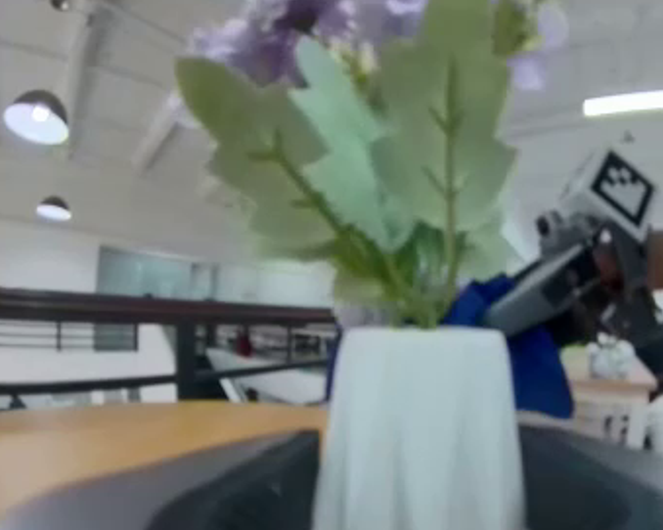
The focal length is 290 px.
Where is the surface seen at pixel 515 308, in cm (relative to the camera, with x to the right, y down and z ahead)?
(12.9, 3.0, 17.9)

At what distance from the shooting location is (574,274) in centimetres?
17.0

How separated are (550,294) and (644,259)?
78mm

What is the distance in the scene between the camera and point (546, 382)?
17.3cm

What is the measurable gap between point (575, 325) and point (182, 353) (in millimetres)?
972

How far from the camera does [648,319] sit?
145 mm

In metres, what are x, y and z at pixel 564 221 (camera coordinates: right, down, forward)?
(0.194, -0.041, 0.199)

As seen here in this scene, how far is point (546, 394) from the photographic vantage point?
17.2 cm

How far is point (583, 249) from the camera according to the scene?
0.544 ft

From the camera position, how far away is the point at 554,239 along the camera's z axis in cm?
20.9

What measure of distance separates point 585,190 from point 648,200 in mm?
59

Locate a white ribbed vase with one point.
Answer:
(417, 507)

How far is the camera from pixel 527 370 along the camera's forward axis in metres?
0.18

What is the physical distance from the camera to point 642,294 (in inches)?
5.80
